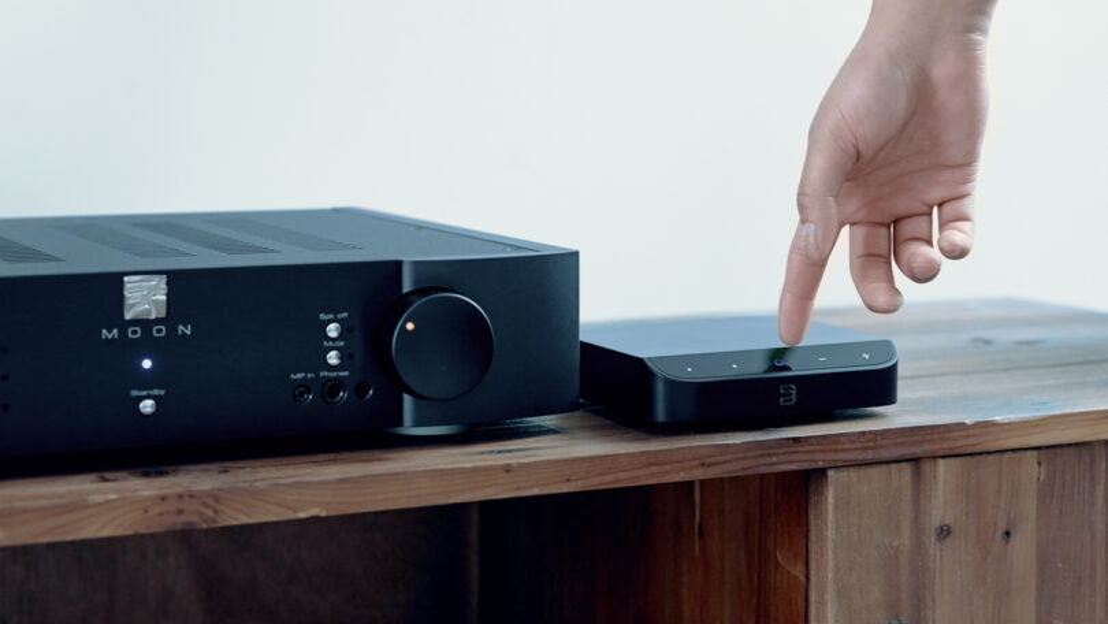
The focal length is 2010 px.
The volume knob is approximately 2.1 inches in width.
The actual distance between the small black streaming device located at (732, 368) and the volume knob located at (438, 344) is close to 6.8 inches.
The z-distance from the camera to the volume knob is 39.1 inches.
